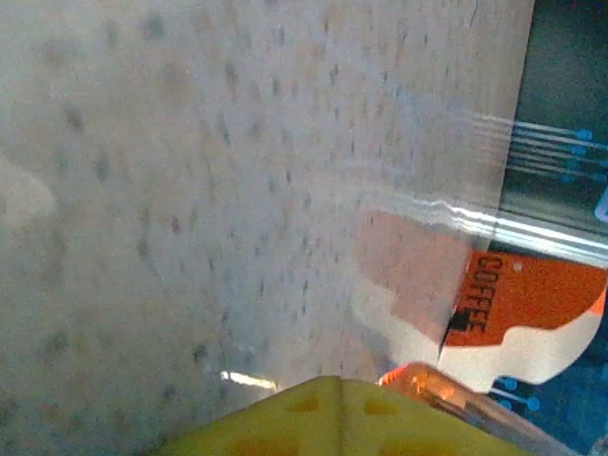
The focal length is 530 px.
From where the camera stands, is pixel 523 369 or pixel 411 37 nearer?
pixel 411 37

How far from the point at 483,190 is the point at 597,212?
0.437m

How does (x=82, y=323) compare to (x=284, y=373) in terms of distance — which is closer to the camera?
(x=82, y=323)

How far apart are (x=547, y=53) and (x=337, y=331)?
1.729 feet

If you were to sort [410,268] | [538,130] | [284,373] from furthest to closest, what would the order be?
[538,130] → [410,268] → [284,373]

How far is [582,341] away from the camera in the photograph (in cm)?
46.7

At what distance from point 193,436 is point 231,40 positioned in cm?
5.1

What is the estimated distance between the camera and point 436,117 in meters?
0.187

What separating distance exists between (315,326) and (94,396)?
6.9cm

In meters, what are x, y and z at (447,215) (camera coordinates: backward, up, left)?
(-0.285, 0.007, -0.078)

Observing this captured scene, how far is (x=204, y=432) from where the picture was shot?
72 mm

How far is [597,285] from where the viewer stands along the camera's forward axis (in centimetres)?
47.3

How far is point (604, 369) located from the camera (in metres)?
0.794

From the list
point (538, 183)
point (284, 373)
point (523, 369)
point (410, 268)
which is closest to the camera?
point (284, 373)

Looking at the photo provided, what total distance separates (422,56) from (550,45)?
18.71 inches

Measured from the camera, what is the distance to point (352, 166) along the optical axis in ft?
0.379

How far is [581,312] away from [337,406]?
0.451 meters

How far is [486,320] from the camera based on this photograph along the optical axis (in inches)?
18.62

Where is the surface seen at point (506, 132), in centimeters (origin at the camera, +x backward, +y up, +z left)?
(-56.0, 10.4, -22.1)

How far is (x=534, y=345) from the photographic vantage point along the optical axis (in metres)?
0.456

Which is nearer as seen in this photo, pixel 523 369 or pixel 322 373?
pixel 322 373

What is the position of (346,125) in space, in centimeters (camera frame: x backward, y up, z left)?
(-10.6, 2.1, -0.9)

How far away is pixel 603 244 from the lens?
84.5 cm
